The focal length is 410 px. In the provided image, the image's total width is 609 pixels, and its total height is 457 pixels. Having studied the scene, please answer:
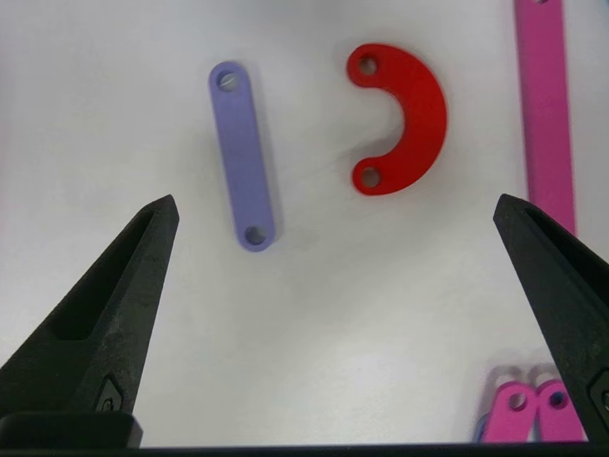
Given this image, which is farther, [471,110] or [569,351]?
[471,110]

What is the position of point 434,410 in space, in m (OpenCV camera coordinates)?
(0.066, 0.093, 0.208)

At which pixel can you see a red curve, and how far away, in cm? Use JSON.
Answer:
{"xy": [408, 121], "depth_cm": 18.7}

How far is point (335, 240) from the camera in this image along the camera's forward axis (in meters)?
0.200

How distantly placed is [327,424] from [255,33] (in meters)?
0.197

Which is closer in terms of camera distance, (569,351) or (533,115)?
(569,351)

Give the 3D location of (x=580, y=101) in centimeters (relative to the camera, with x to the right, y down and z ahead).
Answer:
(13.0, -6.0, 18.9)

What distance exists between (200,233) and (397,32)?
0.440 feet

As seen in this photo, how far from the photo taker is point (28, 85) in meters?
0.198

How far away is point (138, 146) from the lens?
0.199 meters

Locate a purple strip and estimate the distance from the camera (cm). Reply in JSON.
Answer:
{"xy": [242, 155], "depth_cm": 19.1}

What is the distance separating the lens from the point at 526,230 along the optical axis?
105 millimetres

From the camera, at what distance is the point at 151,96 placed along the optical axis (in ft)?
0.644

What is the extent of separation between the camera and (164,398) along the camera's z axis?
21.2 centimetres

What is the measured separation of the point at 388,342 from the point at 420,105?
115 mm

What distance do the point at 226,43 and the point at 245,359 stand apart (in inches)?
6.10

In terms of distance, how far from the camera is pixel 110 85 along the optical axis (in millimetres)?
197

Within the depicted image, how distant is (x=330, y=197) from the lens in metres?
0.198

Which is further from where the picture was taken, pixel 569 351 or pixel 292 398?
pixel 292 398
